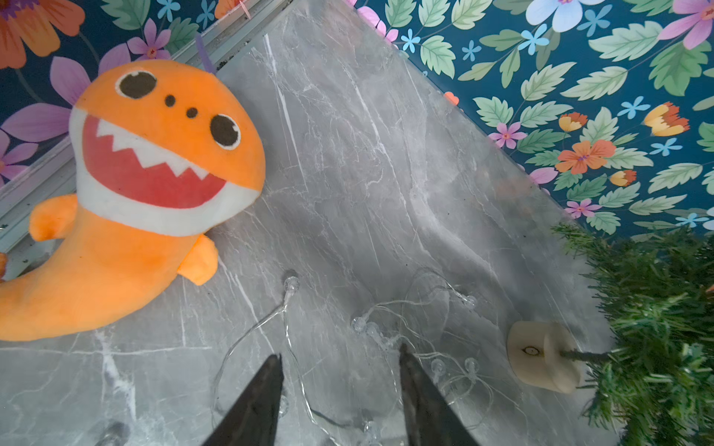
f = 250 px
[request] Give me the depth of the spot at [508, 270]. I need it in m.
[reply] ~0.410 meters.
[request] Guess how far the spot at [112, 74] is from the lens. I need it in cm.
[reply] ~15.6 centimeters.
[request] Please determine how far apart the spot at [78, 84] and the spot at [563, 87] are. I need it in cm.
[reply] ~63.5 centimeters.
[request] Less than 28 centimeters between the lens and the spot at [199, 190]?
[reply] Yes.
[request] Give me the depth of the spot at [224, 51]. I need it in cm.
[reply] ~30.2 centimeters.
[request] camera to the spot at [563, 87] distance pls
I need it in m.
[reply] ~0.408 meters.
